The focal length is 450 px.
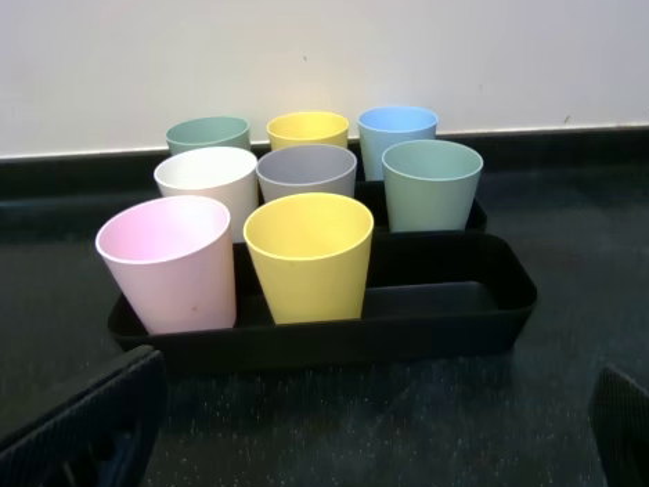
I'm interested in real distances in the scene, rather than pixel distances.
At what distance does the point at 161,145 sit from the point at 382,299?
1.057 ft

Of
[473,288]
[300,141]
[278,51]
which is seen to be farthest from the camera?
[278,51]

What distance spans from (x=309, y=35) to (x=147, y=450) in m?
0.43

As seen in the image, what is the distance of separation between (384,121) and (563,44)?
20.3 cm

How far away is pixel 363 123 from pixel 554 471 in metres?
0.33

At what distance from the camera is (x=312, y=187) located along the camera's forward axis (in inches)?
12.38

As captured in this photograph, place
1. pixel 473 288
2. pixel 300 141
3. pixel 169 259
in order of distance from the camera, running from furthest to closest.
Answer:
pixel 300 141, pixel 473 288, pixel 169 259

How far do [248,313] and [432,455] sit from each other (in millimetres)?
162

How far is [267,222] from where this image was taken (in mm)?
288

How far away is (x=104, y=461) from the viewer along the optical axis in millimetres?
84

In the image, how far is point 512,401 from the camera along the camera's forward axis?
25.2 centimetres

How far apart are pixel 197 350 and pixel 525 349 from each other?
0.21 meters

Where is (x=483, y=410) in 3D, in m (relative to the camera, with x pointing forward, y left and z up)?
(0.249, -0.091, -0.095)

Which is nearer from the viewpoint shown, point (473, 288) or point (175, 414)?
point (175, 414)

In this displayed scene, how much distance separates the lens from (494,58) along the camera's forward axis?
45.3 cm

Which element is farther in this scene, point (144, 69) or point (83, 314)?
point (144, 69)

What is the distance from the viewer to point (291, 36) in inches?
17.65

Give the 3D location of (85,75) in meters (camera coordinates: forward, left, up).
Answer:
(0.473, 0.243, 0.172)

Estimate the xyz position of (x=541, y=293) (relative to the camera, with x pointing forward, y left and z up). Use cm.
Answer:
(33.0, -16.6, -3.8)

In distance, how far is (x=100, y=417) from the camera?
78 mm

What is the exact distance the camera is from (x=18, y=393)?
289 millimetres

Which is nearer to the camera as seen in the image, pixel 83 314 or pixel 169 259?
pixel 169 259

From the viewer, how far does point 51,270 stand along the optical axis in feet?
1.32
